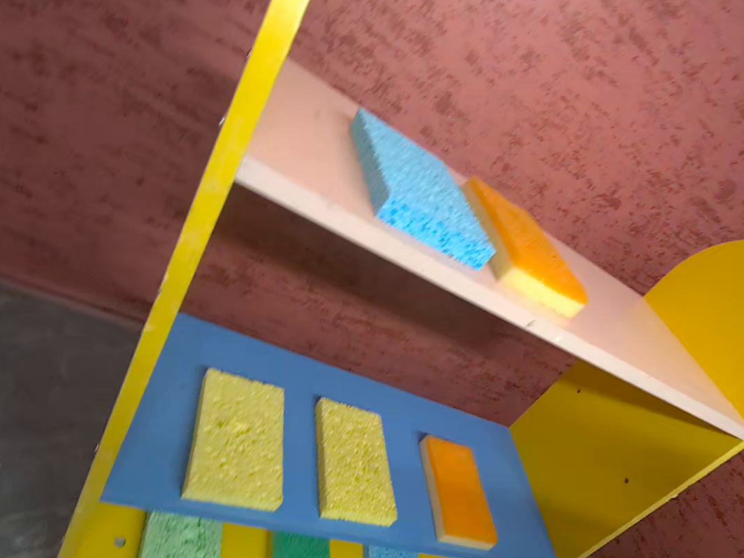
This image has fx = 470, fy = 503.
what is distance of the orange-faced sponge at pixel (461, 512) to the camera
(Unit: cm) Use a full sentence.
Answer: From the viewpoint of this photo, the orange-faced sponge at pixel (461, 512) is 50.1cm away.
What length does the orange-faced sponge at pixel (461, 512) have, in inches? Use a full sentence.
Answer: Physically, the orange-faced sponge at pixel (461, 512) is about 4.5in in length.
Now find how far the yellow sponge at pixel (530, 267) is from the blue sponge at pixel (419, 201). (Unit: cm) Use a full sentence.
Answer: Measured point to point, the blue sponge at pixel (419, 201) and the yellow sponge at pixel (530, 267) are 8.6cm apart.
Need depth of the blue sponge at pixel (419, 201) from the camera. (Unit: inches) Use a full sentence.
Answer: The camera sees the blue sponge at pixel (419, 201) at a depth of 10.3in.
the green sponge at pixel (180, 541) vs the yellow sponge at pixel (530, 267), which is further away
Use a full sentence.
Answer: For the green sponge at pixel (180, 541) versus the yellow sponge at pixel (530, 267), the deeper object is the green sponge.
